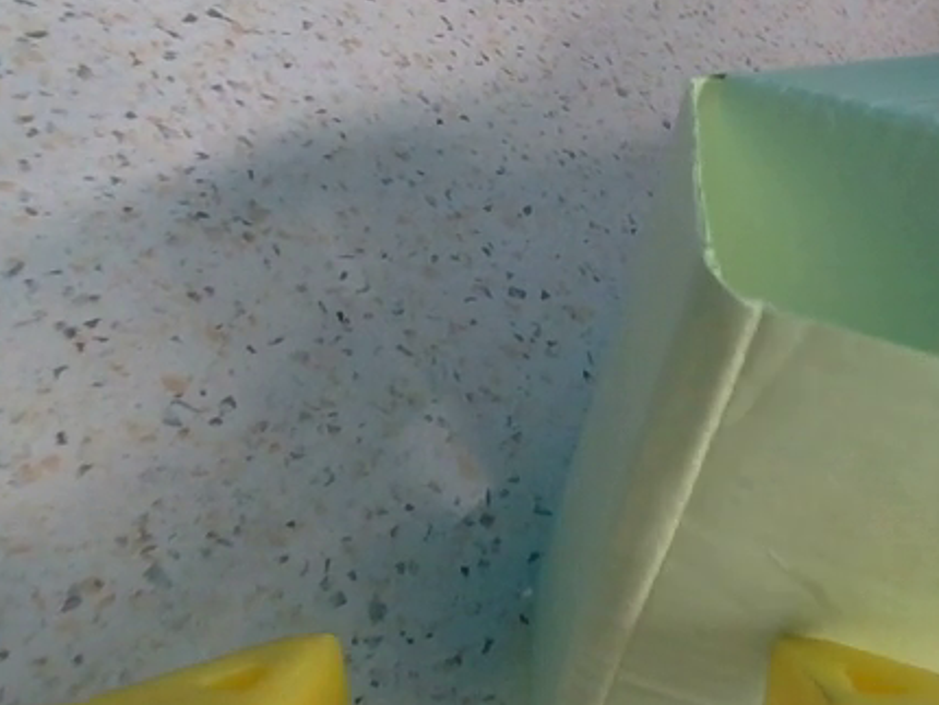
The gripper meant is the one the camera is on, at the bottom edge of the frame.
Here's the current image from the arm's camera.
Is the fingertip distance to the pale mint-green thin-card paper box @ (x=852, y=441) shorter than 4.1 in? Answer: yes
